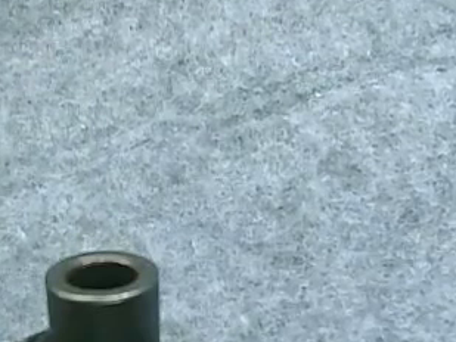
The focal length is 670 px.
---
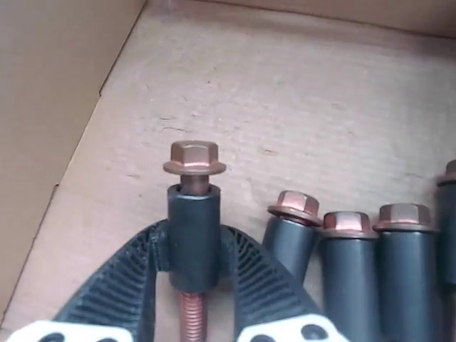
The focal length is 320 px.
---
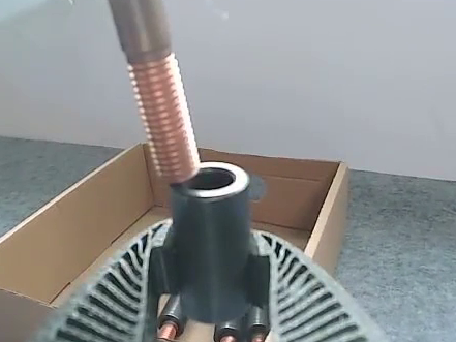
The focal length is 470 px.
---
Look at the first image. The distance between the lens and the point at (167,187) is 17.9 cm.
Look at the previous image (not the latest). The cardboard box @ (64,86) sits 15.8 cm from the camera.
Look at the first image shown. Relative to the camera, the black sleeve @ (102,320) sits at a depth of 10.0 cm.
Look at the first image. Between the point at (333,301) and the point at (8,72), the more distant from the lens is the point at (8,72).
